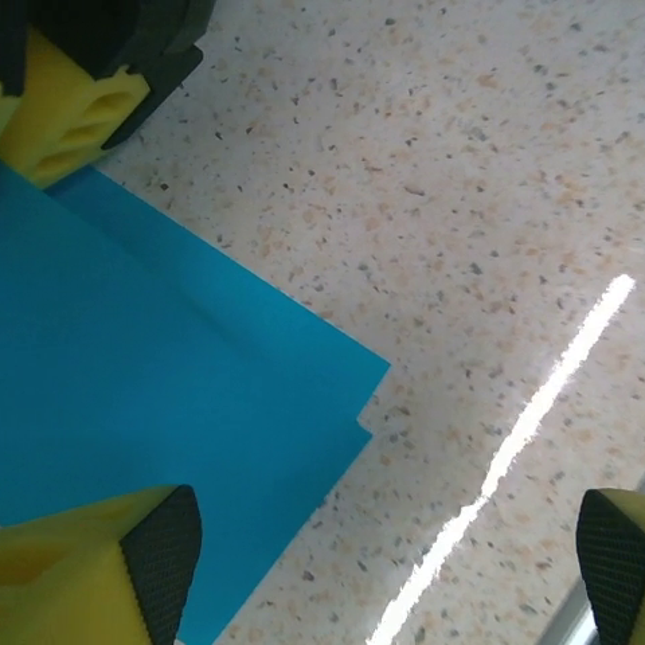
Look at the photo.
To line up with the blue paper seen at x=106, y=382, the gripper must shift left.
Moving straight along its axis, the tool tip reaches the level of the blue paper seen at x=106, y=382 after 5.0 cm.
